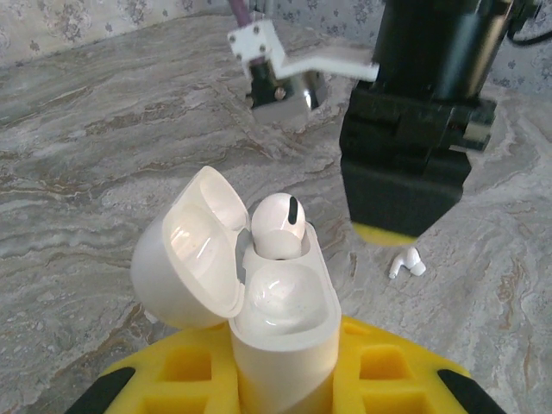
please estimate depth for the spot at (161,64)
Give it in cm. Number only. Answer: 48.8
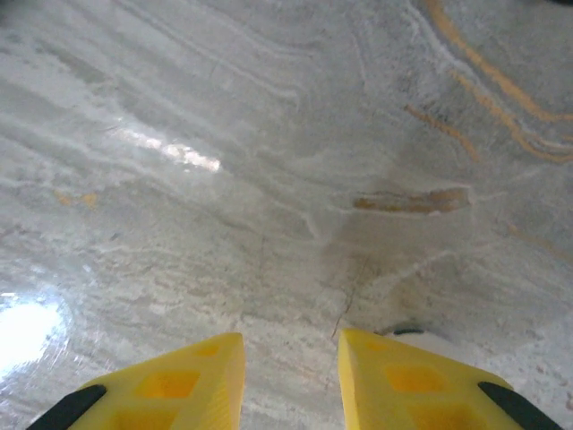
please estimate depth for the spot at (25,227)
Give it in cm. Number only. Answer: 9.6
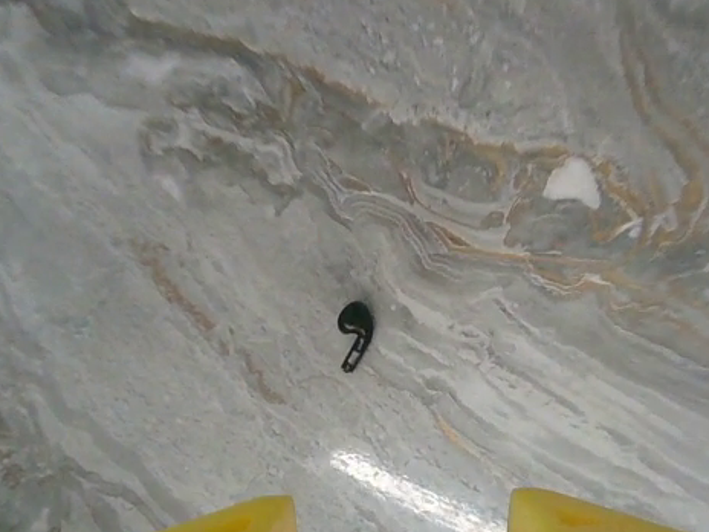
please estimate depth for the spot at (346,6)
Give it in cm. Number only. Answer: 26.9
